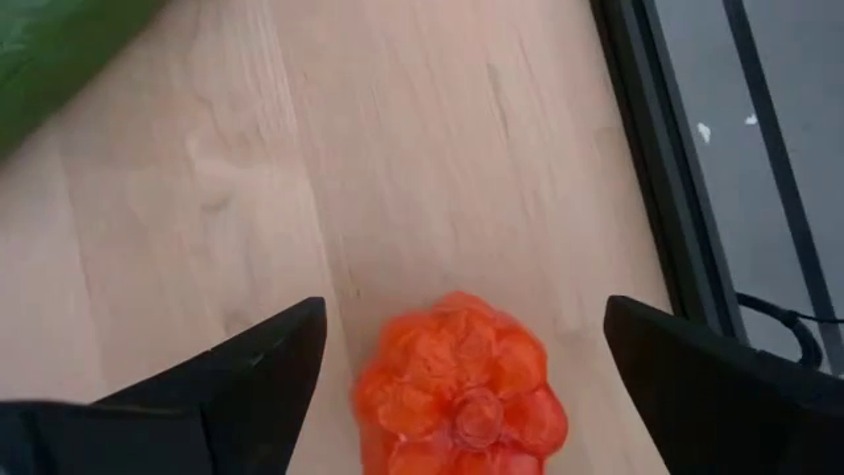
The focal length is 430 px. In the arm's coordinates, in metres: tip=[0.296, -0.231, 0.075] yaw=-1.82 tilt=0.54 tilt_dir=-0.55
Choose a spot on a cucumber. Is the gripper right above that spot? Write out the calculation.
Cucumber: at (62, 34)
Where the gripper would land: (431, 309)
Gap right in the picture ~ -0.133 m
Gap up in the picture ~ 0.096 m
Picture right, in the arm's axes = (cos(yaw), sin(yaw)) = (cos(-1.82), sin(-1.82)) = (-0.247, -0.969)
Picture up, in the arm's axes = (-sin(yaw), cos(yaw)) = (0.969, -0.247)
Move = gap right * picture right + gap up * picture up = -0.133 * (-0.247, -0.969) + 0.096 * (0.969, -0.247) = (0.126, 0.105) m
Goal = tip + move = (0.296, -0.231) + (0.126, 0.105) = (0.422, -0.126) m
Length of the move = sqrt(0.126**2 + 0.105**2) = 0.164 m
Lined up (within 0.02 m)? 0.164 >= 0.02, so no
